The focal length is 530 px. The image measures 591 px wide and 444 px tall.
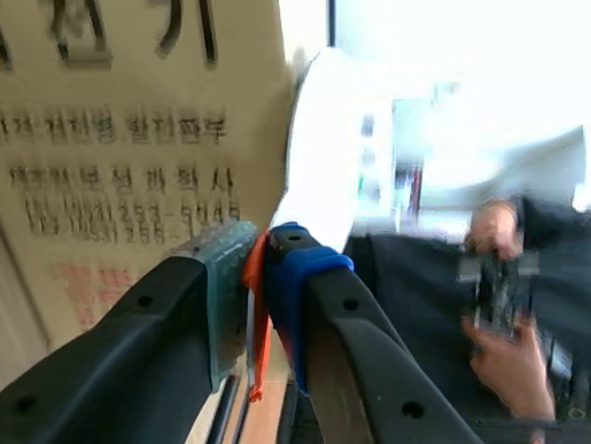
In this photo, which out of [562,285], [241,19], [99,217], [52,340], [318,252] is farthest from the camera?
[562,285]

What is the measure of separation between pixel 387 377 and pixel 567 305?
942 mm

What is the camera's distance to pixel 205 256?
9.3cm

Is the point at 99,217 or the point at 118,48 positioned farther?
the point at 99,217

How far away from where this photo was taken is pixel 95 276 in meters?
0.18

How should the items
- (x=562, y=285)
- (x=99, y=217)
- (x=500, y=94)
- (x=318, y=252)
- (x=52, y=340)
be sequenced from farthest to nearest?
(x=500, y=94)
(x=562, y=285)
(x=52, y=340)
(x=99, y=217)
(x=318, y=252)

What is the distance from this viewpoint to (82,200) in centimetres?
16.5

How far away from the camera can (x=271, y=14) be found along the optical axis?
126mm

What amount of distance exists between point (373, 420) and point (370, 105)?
2595mm

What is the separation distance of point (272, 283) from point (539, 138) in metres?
2.78

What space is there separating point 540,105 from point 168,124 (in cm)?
256.7

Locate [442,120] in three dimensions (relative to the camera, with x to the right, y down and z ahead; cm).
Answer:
(72.8, -50.2, 256.8)

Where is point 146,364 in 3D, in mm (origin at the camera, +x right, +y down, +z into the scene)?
(-21, 20, 74)

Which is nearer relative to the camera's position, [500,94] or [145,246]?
[145,246]

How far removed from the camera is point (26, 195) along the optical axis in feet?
0.55

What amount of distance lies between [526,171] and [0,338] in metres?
2.85

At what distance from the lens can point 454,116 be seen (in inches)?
99.72

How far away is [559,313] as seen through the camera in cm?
87.5

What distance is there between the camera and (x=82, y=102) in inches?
5.77

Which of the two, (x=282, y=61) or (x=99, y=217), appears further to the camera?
(x=99, y=217)

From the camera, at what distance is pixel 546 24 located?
6.921ft

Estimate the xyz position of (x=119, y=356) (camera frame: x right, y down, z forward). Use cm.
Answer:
(-2.3, 1.8, 6.9)

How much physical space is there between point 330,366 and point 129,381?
1.12 inches
